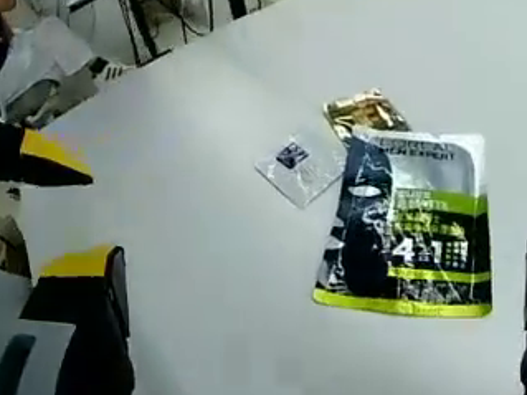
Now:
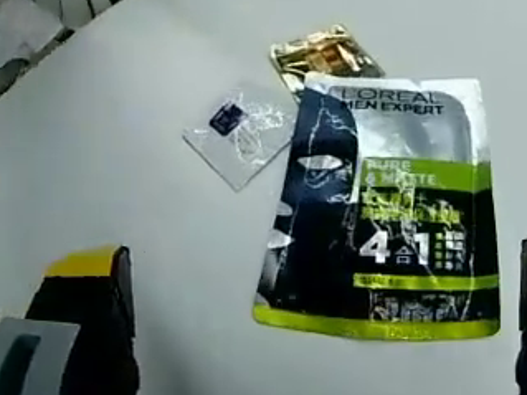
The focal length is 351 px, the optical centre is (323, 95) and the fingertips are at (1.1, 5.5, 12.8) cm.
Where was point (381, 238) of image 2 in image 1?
[408, 243]
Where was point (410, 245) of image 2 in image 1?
[428, 249]
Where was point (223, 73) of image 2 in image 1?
[285, 120]
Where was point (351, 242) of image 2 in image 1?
[386, 246]
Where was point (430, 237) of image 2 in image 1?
[442, 244]
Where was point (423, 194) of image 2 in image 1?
[439, 215]
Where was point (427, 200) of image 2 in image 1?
[441, 219]
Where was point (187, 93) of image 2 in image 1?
[255, 134]
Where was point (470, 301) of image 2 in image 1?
[471, 290]
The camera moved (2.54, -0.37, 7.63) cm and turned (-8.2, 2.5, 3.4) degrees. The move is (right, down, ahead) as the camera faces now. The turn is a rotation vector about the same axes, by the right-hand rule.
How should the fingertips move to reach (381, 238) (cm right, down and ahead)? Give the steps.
Match in image 1: (408, 243)
Lens distortion: too large to triangulate
Depth ≈ 16.2 cm
Right of the camera ≈ 2.8 cm
Down from the camera ≈ 7.1 cm
Offset = (right, down, depth) − fingertips = (2.8, 7.1, 16.2) − (1.1, 5.5, 12.8) = (1.7, 1.6, 3.4) cm
If I closed now, would that point be between the fingertips? no
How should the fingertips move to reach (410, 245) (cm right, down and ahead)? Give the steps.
Match in image 1: (428, 249)
Lens distortion: too large to triangulate
Depth ≈ 15.8 cm
Right of the camera ≈ 4.3 cm
Down from the camera ≈ 7.4 cm
Offset = (right, down, depth) − fingertips = (4.3, 7.4, 15.8) − (1.1, 5.5, 12.8) = (3.2, 1.9, 3.0) cm
If I closed now, would that point be between the fingertips? no
